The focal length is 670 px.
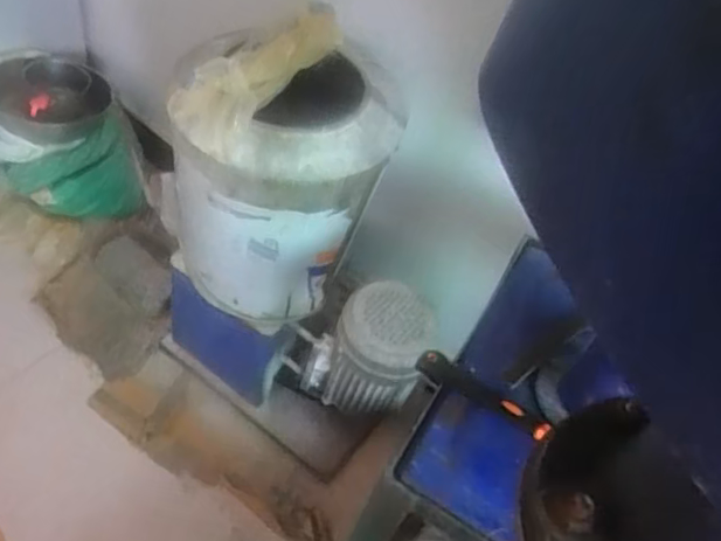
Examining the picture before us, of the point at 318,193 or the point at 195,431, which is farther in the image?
the point at 195,431

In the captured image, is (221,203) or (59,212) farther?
(59,212)

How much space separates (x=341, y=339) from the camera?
1.243m

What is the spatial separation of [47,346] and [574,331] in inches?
45.56

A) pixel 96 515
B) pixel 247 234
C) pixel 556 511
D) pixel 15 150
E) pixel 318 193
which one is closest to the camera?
pixel 556 511

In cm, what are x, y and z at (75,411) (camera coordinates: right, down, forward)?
(-63.3, 31.8, 142.7)

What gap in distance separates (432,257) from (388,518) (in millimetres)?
699

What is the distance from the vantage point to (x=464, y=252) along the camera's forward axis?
1347 millimetres

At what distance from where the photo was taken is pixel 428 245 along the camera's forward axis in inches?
54.13

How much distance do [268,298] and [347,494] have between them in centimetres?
44.4

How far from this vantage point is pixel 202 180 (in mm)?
979

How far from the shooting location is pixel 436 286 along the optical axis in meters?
1.384

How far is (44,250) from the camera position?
1.764 m

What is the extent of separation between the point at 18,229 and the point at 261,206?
1153 millimetres

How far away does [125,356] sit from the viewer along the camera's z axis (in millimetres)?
1572

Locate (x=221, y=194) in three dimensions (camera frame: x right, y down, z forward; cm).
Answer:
(-20.8, -11.3, 97.9)

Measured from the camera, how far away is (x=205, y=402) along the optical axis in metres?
1.483

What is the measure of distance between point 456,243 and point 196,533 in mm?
770

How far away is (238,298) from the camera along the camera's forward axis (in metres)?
1.232

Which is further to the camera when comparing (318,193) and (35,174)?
(35,174)

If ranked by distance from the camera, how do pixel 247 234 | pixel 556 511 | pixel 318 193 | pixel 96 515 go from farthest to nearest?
pixel 96 515
pixel 247 234
pixel 318 193
pixel 556 511

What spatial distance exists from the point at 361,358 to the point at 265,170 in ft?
1.495

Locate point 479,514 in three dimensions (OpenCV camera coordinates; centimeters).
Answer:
(11.5, 24.3, 71.2)
